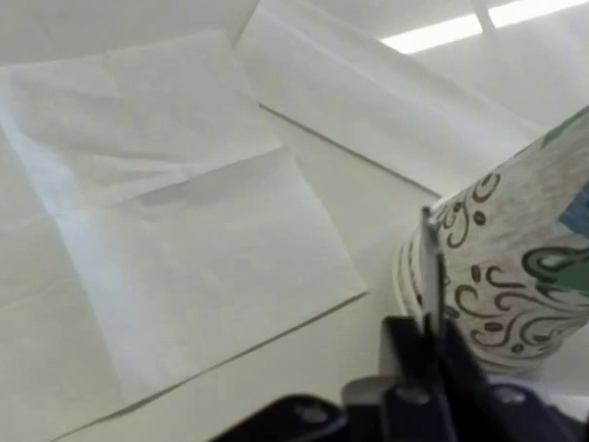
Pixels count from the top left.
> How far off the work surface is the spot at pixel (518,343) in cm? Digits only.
3.7
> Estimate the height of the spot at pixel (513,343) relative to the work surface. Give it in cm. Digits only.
3.6
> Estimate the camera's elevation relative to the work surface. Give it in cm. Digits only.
27.2
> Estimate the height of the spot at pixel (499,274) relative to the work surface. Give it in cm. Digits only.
6.1
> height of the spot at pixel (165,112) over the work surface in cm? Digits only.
0.0
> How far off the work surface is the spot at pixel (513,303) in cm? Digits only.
5.5
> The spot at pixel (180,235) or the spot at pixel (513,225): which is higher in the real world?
spot at pixel (513,225)
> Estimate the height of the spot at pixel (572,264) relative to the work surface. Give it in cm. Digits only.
8.8
